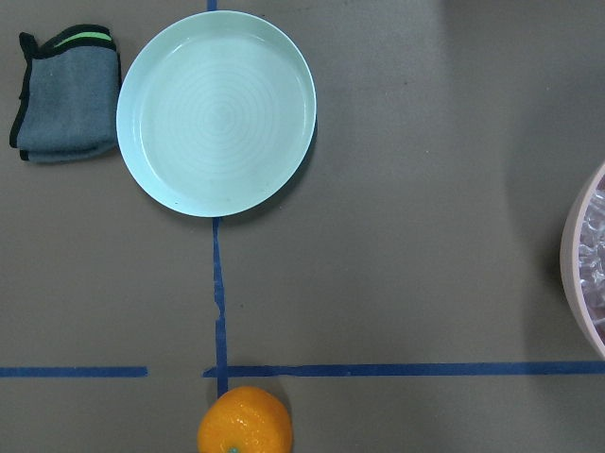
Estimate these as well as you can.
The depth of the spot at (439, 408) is 360 millimetres.
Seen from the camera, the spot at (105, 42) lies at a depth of 418 millimetres.
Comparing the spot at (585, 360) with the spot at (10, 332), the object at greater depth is the spot at (10, 332).
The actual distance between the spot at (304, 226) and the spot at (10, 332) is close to 316 millimetres.
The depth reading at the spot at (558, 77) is 361 millimetres.
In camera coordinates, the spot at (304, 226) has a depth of 391 millimetres.
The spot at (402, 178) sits 378 millimetres from the camera.
